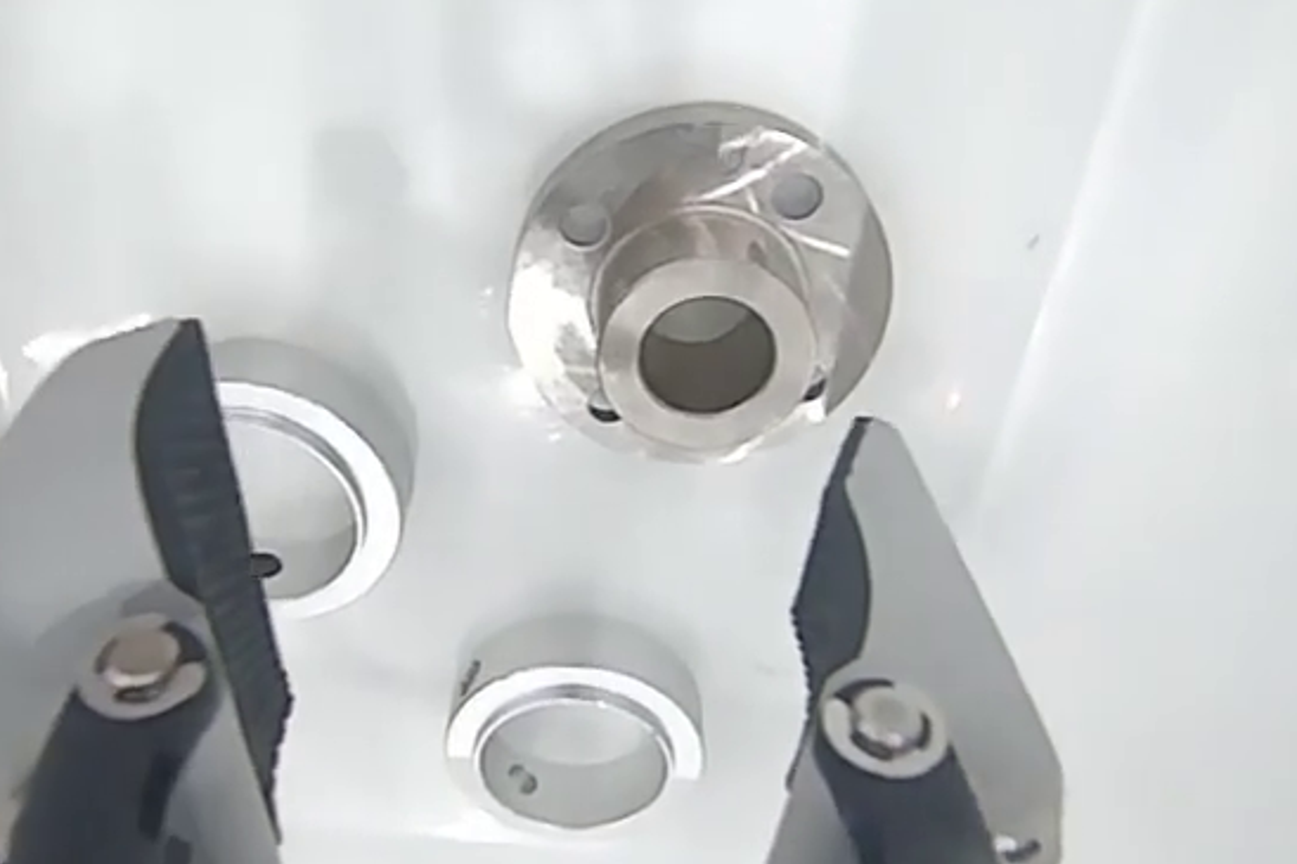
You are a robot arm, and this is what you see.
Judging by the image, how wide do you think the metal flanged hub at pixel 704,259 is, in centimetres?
5.5 centimetres
